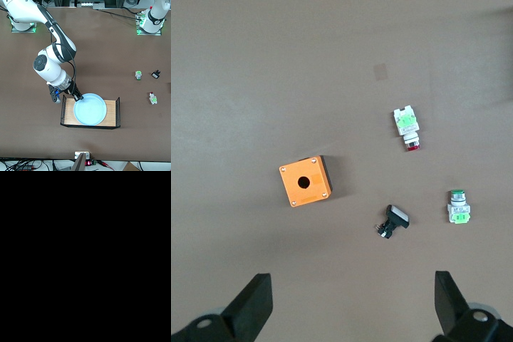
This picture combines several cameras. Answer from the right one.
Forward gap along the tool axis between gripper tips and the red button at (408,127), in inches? About 14.4 inches along the axis.
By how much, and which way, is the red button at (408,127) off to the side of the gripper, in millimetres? 77 millimetres right to line up with the red button at (408,127).
